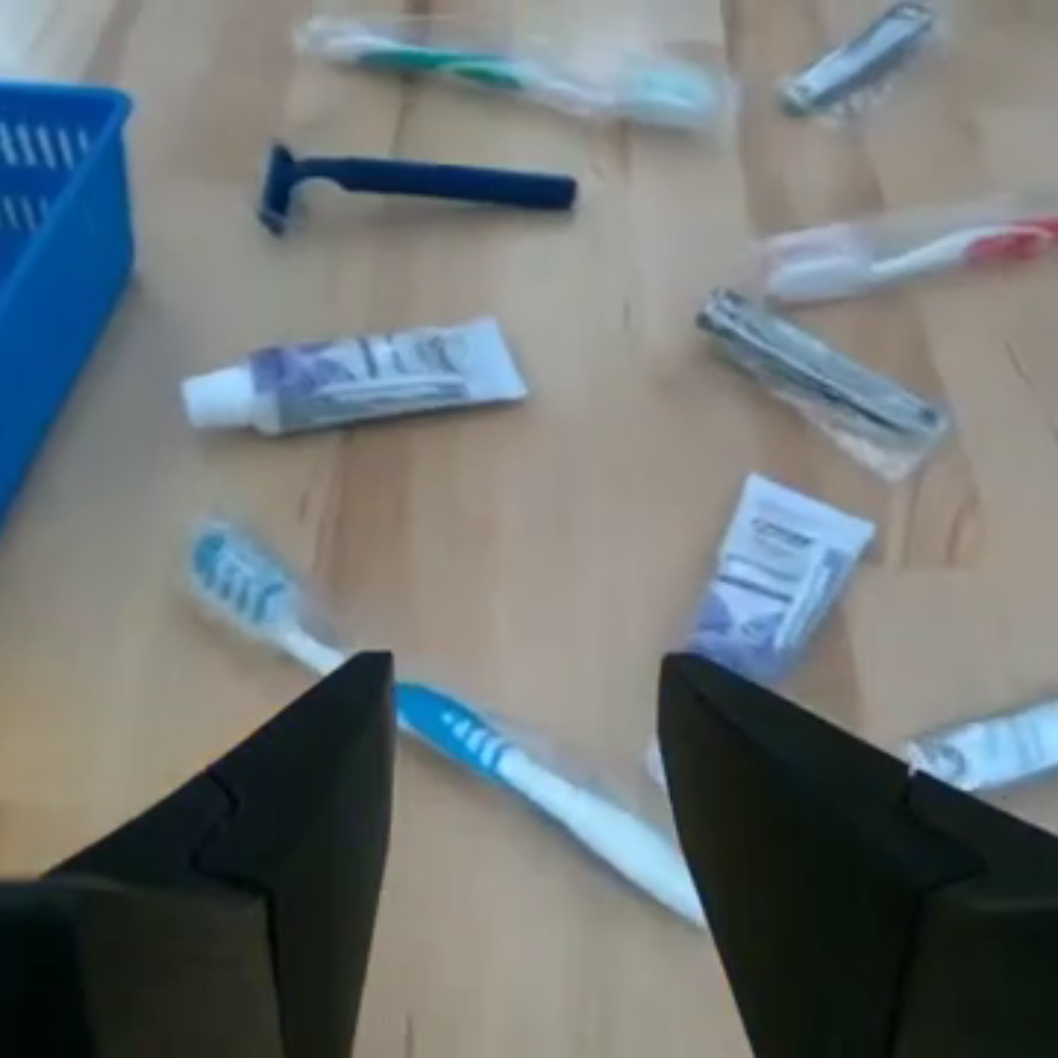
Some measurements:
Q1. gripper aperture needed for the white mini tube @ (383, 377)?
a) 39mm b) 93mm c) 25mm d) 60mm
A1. c

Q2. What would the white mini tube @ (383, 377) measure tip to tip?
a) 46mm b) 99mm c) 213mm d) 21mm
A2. b

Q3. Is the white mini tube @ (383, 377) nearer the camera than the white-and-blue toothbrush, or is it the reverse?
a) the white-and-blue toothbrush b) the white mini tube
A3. a

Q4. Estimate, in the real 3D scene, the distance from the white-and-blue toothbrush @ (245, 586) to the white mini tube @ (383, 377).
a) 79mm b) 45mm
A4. a

